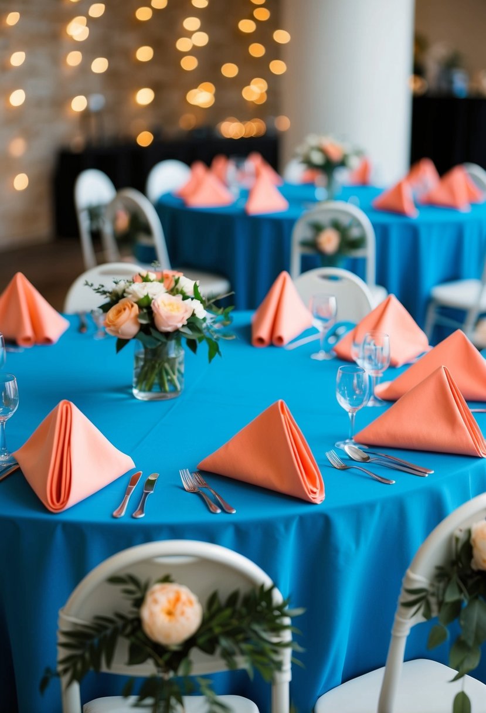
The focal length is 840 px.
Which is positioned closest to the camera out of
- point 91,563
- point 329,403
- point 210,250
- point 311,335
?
point 91,563

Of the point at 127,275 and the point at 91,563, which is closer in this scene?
the point at 91,563

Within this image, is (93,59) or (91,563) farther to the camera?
(93,59)

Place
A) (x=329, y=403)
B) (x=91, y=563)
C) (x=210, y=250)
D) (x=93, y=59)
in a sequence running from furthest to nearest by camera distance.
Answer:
(x=93, y=59) > (x=210, y=250) > (x=329, y=403) > (x=91, y=563)

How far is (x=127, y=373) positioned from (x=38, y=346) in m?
0.40

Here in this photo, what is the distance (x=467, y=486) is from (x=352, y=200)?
3474mm

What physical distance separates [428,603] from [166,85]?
9466mm

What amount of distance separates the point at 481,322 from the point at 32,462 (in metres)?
3.41

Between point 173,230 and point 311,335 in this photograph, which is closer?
point 311,335

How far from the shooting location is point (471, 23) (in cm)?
1099

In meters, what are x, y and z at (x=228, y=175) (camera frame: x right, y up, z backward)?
(-0.10, 1.21, -5.55)

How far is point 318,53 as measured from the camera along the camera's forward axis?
6.54 meters

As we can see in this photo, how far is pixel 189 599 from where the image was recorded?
4.13 feet

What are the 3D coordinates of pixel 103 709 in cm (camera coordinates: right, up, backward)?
(-26, -67, -158)

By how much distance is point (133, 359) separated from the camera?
2520 mm

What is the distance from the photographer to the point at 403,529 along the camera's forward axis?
5.64 ft

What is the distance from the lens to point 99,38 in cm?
888

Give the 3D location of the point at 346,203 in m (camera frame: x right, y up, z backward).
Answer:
(0.59, 0.87, -4.74)

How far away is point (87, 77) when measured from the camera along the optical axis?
8.80 metres

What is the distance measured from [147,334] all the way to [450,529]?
0.91m

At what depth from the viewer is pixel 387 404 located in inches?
84.7

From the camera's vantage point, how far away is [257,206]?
4.64 meters

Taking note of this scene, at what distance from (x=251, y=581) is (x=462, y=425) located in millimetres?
730
